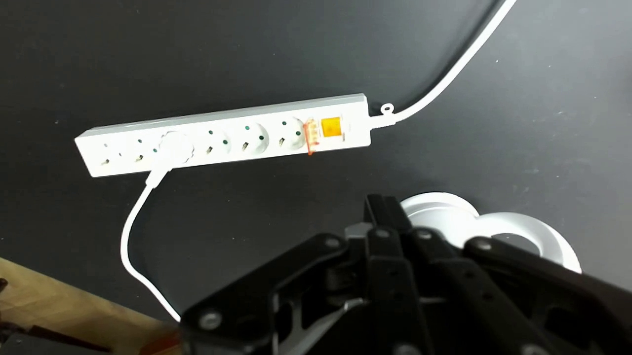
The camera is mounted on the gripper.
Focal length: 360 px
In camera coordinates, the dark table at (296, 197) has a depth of 47 centimeters.
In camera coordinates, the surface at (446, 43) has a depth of 38 centimeters.
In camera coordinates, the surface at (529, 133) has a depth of 42 centimeters.
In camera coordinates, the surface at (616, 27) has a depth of 36 centimeters.
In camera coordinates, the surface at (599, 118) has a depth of 41 centimeters.
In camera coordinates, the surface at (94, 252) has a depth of 52 centimeters.
